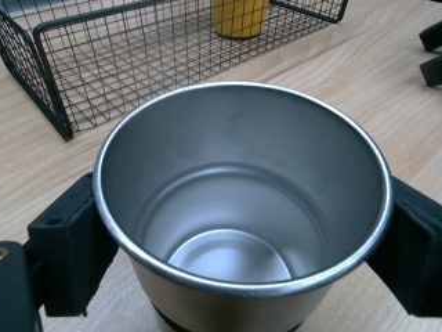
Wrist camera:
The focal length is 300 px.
### I'd like the distance from the camera to the steel cup at (243, 208). Tell me briefly.
From the lens, the steel cup at (243, 208) is about 13.5 centimetres away.

### Please give distance of the steel cup at (243, 208) from the point at (419, 51). Tell me briefly.
The distance of the steel cup at (243, 208) from the point at (419, 51) is about 33.3 centimetres.

### What depth would a depth sensor at the camera report for the point at (238, 134)? Tell me briefly.
Relative to the camera, the point at (238, 134) sits at a depth of 11.1 centimetres.

